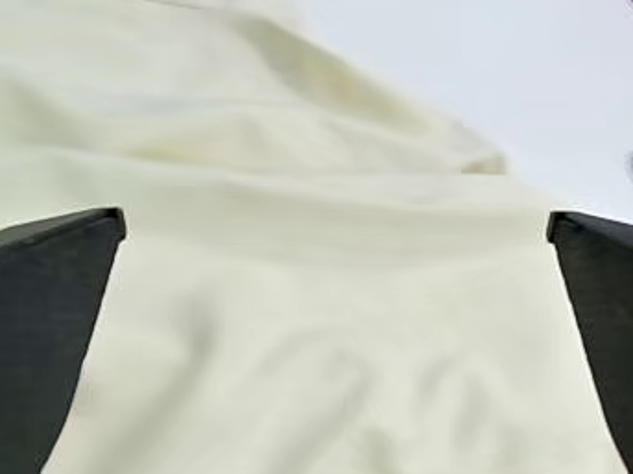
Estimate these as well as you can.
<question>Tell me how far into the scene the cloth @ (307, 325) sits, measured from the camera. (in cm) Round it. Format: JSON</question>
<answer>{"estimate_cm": 23}</answer>
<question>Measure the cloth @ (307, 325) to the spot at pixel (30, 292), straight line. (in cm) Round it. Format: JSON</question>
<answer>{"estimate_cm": 16}</answer>
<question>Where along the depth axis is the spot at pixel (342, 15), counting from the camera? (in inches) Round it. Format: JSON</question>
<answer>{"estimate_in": 15}</answer>
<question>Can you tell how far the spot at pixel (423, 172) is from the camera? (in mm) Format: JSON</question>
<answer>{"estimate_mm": 307}</answer>
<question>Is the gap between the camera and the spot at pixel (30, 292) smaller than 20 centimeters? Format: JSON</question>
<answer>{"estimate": true}</answer>
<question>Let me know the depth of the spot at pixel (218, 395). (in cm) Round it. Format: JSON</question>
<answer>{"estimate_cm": 21}</answer>
